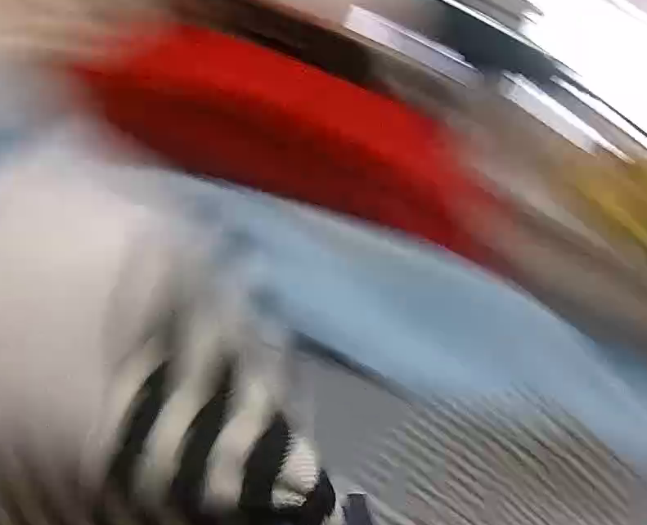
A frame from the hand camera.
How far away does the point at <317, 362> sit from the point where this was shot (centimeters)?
Somewhere near 62.5 centimeters.
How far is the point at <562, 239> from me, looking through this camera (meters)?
Approximately 1.313 meters.
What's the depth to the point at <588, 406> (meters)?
That's 0.717 meters.
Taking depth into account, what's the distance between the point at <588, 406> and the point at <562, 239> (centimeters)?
My estimate is 67.2 centimeters.
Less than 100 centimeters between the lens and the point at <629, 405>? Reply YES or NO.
YES
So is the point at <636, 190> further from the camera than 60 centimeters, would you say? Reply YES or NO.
YES
